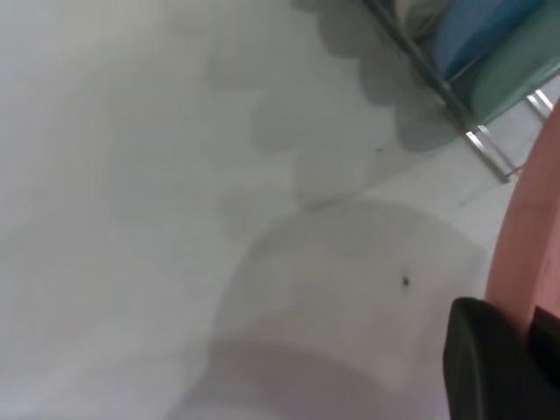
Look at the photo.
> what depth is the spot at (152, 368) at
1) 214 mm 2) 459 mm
1) 214 mm
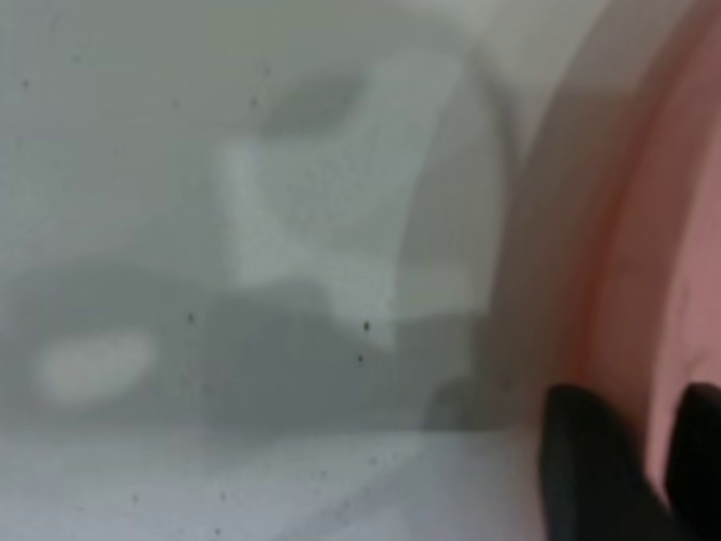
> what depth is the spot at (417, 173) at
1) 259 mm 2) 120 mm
2) 120 mm
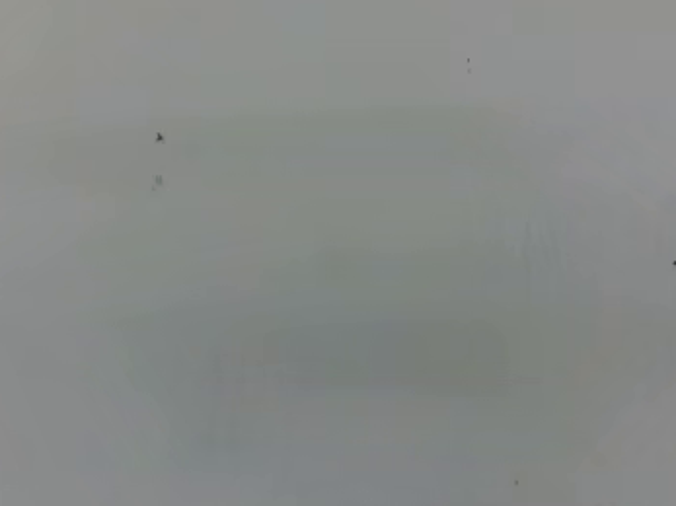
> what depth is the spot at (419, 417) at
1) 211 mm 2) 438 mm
2) 438 mm
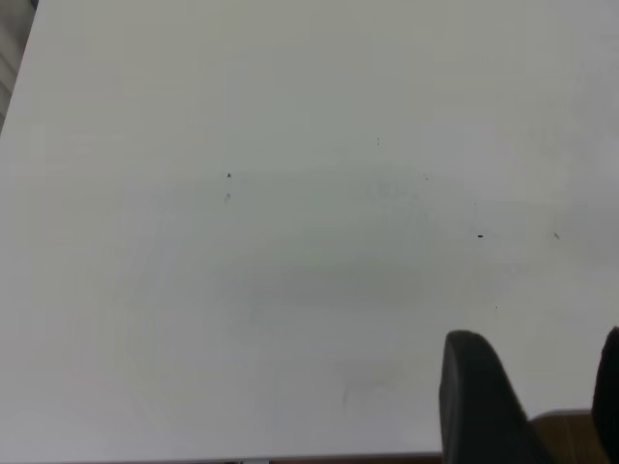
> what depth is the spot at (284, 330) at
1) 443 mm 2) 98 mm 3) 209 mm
1) 443 mm
